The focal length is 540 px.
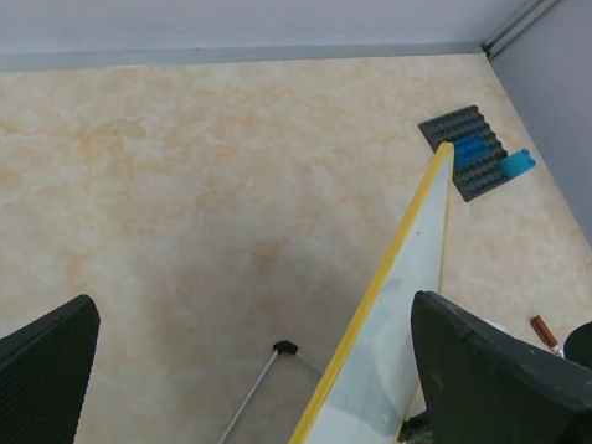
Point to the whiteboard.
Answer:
(415, 261)

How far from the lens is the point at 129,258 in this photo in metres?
0.51

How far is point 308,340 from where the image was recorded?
1.832ft

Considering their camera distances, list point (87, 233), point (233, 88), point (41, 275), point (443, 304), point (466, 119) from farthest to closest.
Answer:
point (466, 119) > point (233, 88) > point (87, 233) > point (41, 275) > point (443, 304)

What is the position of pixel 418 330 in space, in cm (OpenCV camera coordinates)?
(3.2, 2.9, 14.6)

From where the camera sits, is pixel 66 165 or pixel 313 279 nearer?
pixel 66 165

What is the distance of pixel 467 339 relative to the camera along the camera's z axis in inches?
4.41

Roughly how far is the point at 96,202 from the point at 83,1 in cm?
20.0

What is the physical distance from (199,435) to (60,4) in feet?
1.41

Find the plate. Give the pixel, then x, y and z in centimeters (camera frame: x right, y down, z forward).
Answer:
[487,171], at (27.2, -7.2, 79.3)

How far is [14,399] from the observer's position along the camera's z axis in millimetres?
93

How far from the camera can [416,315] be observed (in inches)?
5.88

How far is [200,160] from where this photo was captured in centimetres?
58.7

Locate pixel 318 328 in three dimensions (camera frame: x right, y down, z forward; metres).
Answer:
(0.022, 0.113, 0.570)

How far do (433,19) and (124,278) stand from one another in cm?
61.3

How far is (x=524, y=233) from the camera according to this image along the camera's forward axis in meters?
0.79

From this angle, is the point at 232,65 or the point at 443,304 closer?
the point at 443,304

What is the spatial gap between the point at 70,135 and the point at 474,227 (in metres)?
0.53

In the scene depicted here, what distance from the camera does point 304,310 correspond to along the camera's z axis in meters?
0.57
